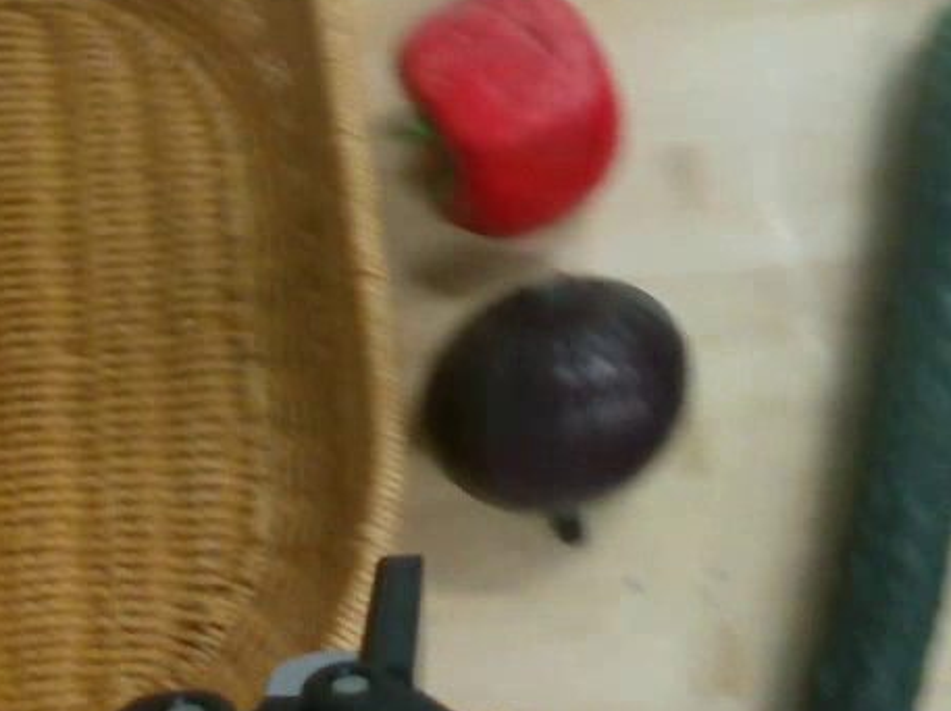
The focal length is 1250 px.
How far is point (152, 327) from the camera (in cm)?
42.1
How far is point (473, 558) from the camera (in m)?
0.405
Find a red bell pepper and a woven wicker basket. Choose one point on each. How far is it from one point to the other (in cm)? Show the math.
Red bell pepper: pixel (508, 75), depth ~ 38.3 cm
Woven wicker basket: pixel (134, 366), depth ~ 41.7 cm
Offset across the image ~ 15.2 cm
Depth offset = 41.7 - 38.3 = 3.4 cm
Total distance = sqrt(offset across the image**2 + depth offset**2) = sqrt(15.2**2 + 3.4**2) = 15.6 cm
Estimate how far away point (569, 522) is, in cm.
40.5
